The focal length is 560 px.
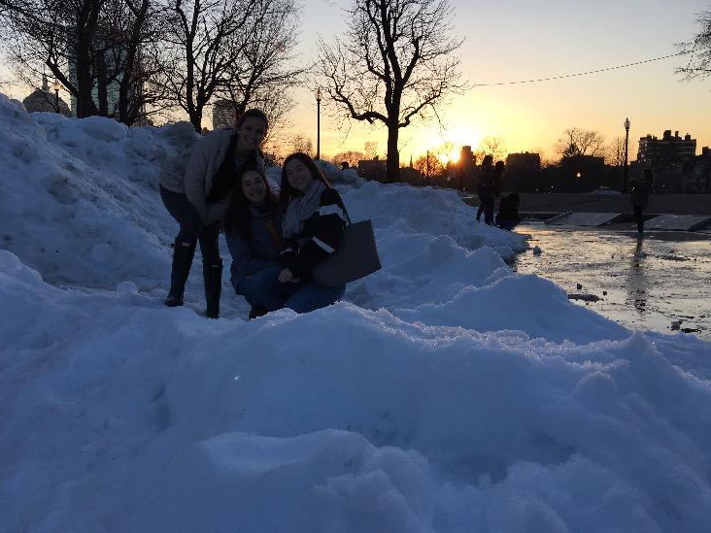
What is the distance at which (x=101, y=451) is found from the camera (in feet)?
7.28

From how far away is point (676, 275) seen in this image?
26.0ft

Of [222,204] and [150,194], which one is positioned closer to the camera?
[222,204]

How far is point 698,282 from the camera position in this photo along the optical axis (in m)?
7.38

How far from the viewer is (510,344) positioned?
261cm

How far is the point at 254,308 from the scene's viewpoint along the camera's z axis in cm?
433

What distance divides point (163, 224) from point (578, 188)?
5819 centimetres

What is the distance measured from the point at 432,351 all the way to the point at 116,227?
20.7ft

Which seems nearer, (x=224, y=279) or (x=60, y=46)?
(x=224, y=279)

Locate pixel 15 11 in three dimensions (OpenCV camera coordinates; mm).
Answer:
(-6442, -4834, 10571)

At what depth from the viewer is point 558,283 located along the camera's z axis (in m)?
7.17

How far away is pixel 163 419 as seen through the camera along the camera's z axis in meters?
2.39

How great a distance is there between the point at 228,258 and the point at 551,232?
10.3m

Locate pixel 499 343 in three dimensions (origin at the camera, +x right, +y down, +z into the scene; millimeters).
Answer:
(577, 307, 2242)

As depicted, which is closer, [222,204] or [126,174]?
[222,204]

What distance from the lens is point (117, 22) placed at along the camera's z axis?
17.7m

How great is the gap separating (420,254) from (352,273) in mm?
3723

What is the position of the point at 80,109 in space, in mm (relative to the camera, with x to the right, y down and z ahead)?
(-9607, -5490, 19498)

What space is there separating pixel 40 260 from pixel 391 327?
5506 millimetres

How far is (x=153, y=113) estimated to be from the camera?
2647 cm

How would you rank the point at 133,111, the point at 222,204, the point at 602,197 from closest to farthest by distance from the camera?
1. the point at 222,204
2. the point at 133,111
3. the point at 602,197

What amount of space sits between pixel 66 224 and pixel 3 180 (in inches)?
40.9

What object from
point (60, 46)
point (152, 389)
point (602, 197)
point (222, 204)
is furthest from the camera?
point (602, 197)
